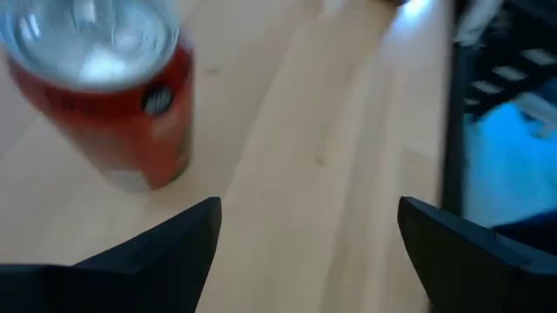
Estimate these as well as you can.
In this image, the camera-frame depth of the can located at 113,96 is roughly 9.9 centimeters.
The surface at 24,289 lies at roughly 3.6 centimeters from the camera.
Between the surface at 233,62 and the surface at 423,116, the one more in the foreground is the surface at 233,62.
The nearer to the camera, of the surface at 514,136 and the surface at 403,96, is the surface at 403,96.
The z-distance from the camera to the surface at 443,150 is 29.4 centimeters.
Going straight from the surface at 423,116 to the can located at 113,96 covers 29.5 centimeters.
